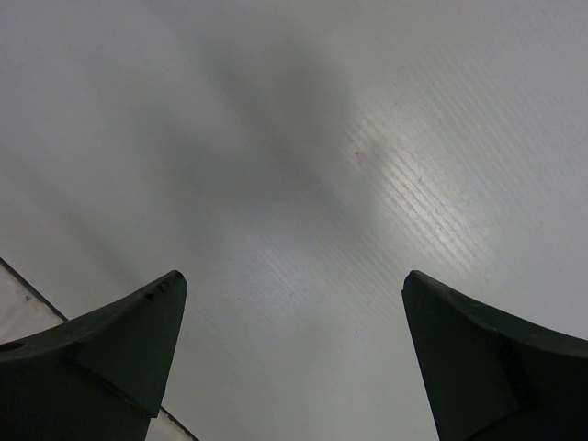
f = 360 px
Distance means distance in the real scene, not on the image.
### Quick check: how far is point (255, 197) from point (105, 112)?
11.8 cm.

### camera to point (229, 153) distance pls
24.5 cm.

### Find the depth of point (323, 348).
27.8 cm.

### In this picture, how far from the camera is point (412, 211)?
24.5 cm.

### Which is the more distant of point (291, 333) and point (476, 419)?
Point (291, 333).

### If I drew a straight line from point (476, 419) to point (412, 211), how long would it be?
16.9 cm.

### How far apart are point (291, 333) and point (229, 153) in real space, point to point?
14.1 cm.

